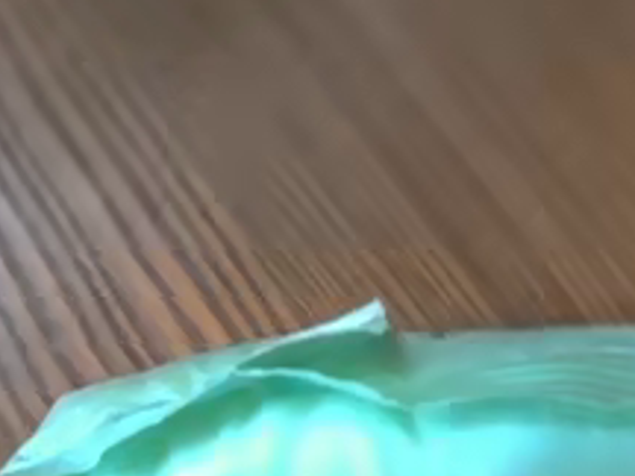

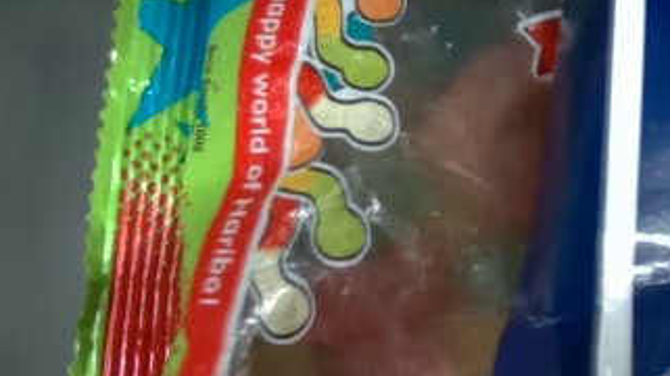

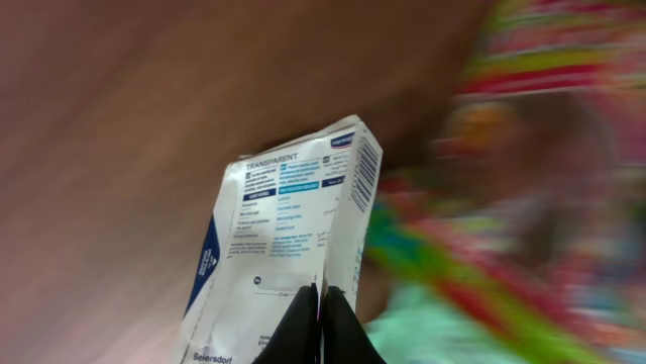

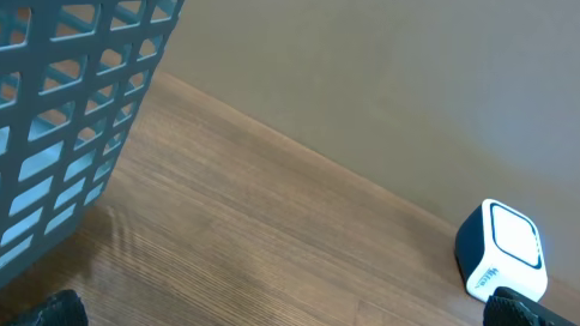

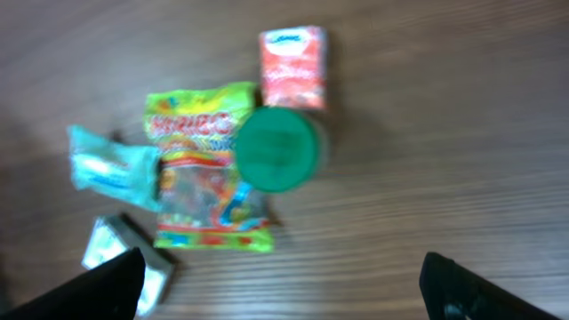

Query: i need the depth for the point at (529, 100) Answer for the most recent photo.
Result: I'd say 23.7 cm.
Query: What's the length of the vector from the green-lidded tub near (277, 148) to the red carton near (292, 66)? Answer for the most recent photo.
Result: Estimated: 8.9 cm.
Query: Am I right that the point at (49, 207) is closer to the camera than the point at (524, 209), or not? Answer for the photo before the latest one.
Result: Yep
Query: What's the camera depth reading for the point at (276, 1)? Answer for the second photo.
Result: I'd estimate 9.7 cm.
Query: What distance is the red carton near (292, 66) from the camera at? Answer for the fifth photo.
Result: 25.8 cm or so.
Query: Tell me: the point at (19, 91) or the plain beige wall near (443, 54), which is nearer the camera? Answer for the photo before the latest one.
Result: Should be the point at (19, 91).
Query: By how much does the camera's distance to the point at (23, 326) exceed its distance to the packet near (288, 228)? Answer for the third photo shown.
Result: Just about 9.9 cm.
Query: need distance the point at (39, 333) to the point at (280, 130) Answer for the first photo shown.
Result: Just about 7.6 cm.
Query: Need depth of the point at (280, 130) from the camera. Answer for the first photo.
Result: 21.3 cm, roughly.
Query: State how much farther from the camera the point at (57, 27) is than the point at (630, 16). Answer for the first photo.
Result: Around 2.9 cm deeper.
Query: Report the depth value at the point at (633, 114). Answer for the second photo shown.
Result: 6.6 cm, roughly.
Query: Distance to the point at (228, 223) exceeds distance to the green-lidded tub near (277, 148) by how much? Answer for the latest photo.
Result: It's 6.9 cm farther away.
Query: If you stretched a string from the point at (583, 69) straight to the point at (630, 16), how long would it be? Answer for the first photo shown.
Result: Just about 1.4 cm.
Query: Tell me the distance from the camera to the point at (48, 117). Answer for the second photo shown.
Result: Looks like 12.8 cm.
